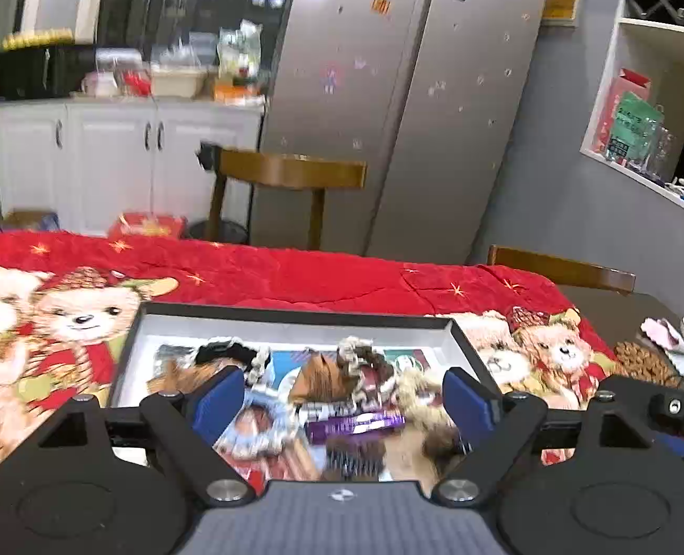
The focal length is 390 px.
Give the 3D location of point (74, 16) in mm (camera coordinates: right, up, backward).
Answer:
(-1403, 1373, -1349)

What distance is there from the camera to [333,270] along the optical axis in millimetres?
533

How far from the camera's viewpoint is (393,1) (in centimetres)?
106.5

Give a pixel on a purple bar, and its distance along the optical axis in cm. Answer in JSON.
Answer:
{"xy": [355, 424], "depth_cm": 29.5}

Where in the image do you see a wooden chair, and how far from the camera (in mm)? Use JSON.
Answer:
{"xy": [292, 172], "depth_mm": 1019}

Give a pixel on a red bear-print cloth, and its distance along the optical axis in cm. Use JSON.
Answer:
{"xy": [266, 277], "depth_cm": 48.2}

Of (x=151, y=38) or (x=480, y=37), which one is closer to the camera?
(x=480, y=37)

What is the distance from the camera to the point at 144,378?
294mm

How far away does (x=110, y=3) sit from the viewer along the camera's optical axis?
1442 mm

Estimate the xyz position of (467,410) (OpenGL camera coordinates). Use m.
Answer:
(0.040, -0.042, -0.116)

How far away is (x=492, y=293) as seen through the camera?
556 millimetres

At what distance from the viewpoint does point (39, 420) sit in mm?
231

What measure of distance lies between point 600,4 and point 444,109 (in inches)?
30.78

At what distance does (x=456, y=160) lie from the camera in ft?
4.649

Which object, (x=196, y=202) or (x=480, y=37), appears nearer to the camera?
(x=480, y=37)

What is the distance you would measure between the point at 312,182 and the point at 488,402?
985 mm

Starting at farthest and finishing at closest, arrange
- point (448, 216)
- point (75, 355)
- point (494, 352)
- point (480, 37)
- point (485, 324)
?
1. point (448, 216)
2. point (480, 37)
3. point (485, 324)
4. point (494, 352)
5. point (75, 355)

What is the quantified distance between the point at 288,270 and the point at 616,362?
0.484 meters

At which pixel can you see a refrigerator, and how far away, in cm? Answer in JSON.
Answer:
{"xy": [398, 83], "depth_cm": 122.6}

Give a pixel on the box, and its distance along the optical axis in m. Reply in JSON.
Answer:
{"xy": [471, 351], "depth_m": 0.378}

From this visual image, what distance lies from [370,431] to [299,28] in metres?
1.209

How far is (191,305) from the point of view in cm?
34.5
